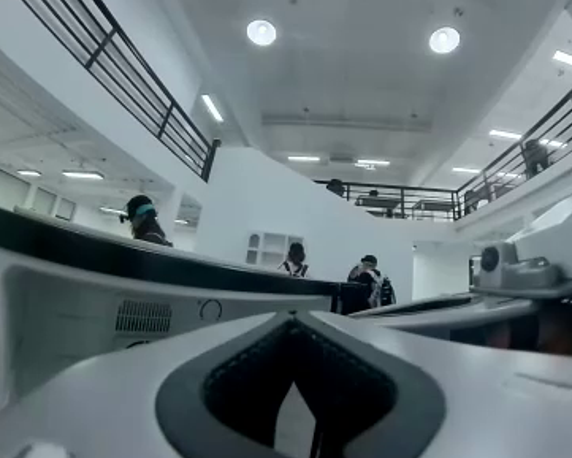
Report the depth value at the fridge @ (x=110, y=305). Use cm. 30.6 centimetres from the camera.
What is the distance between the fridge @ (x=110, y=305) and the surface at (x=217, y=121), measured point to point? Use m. Roughly 6.870 metres in a straight line.
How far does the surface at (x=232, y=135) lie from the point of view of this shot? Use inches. About 266.8 inches from the camera.
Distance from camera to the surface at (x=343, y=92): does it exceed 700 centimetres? no
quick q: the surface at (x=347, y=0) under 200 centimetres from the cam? no
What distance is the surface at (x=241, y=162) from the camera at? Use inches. That's 189.2 inches.
